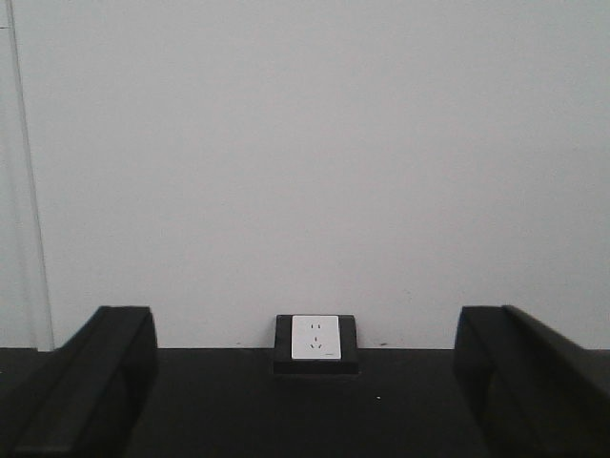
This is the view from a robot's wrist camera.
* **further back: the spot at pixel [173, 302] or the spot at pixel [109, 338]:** The spot at pixel [173, 302].
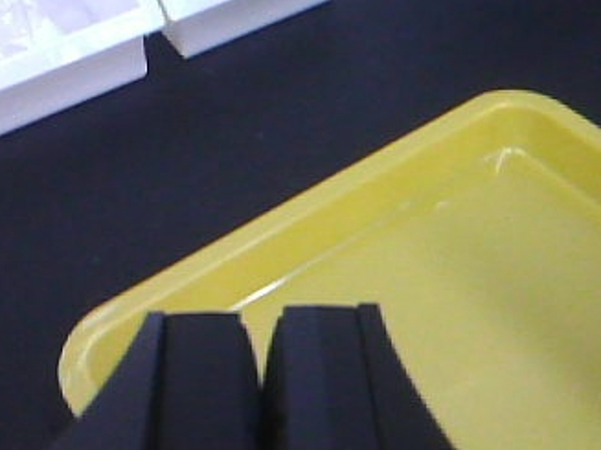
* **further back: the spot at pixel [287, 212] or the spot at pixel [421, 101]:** The spot at pixel [421, 101].
